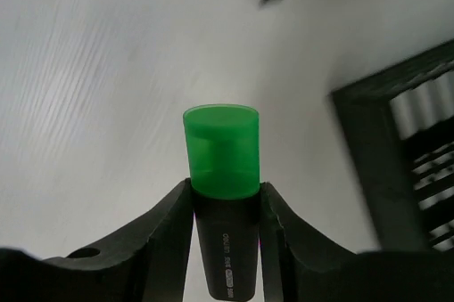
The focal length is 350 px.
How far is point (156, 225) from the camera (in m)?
0.095
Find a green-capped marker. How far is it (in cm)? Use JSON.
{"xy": [222, 131], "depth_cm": 11.2}
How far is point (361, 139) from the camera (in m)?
0.283
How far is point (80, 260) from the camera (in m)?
0.068
